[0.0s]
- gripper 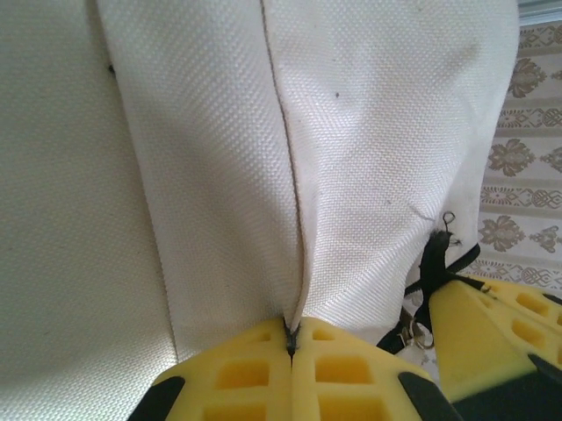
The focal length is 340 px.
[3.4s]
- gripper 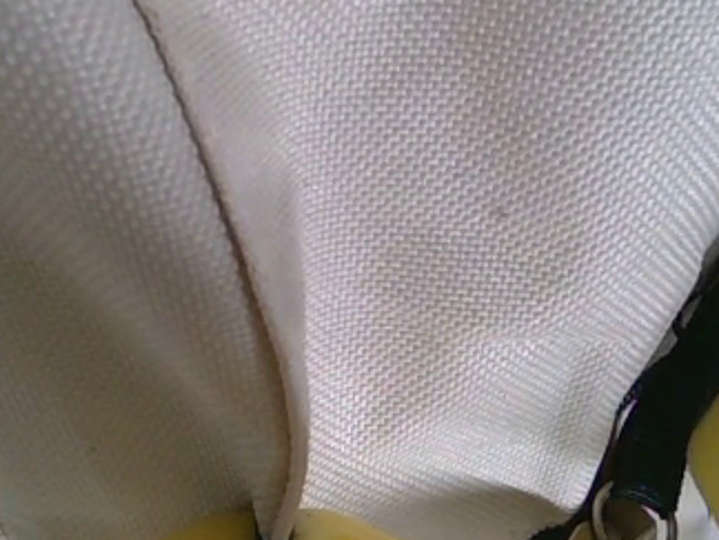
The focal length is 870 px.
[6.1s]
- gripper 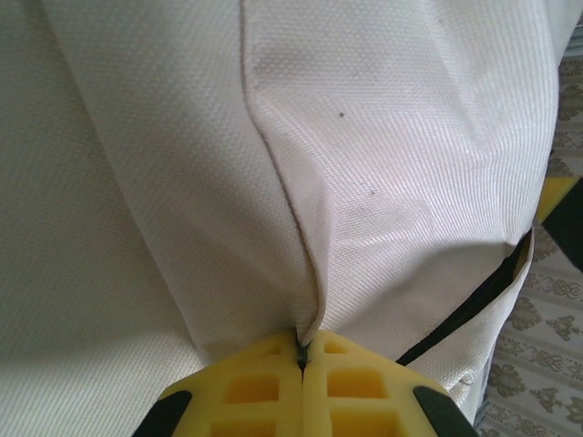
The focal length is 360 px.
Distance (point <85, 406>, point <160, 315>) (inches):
1.3
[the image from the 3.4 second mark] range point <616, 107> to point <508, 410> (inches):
1.6
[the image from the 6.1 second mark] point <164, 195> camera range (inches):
3.3
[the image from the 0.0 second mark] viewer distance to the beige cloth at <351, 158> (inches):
4.1
